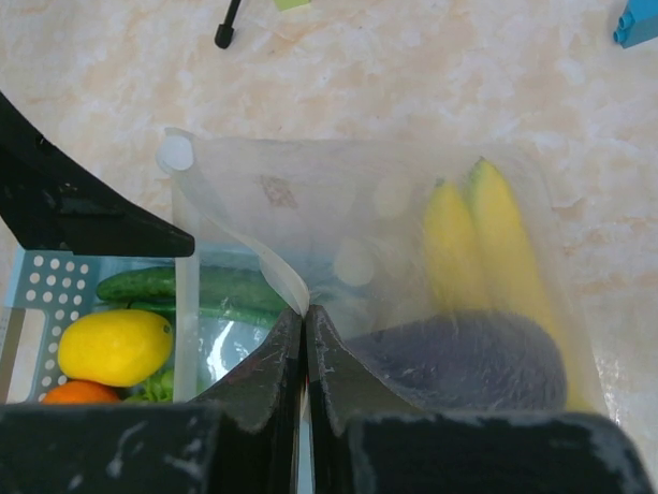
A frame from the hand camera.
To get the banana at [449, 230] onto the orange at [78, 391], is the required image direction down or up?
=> Down
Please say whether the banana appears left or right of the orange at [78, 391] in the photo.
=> Right
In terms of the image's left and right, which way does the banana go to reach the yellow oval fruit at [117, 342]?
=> Left
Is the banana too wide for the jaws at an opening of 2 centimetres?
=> Yes
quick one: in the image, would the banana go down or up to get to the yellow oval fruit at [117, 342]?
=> Down
